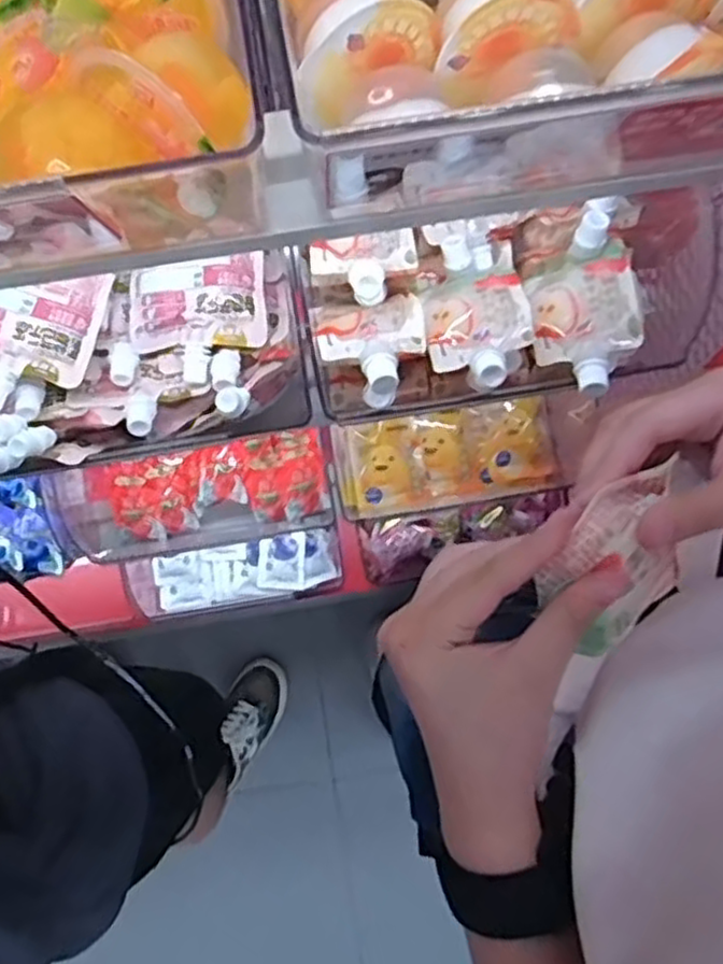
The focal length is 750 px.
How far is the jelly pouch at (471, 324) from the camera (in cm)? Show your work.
Endpoints: (483, 274), (482, 390)
Real size ≈ 7.4 cm
Size in pixels = sqrt((483 - 482)^2 + (390 - 274)^2) = 116 px
Depth = focal length * real size / size in pixels = 750 * 7.4 / 116 = 47.8 cm
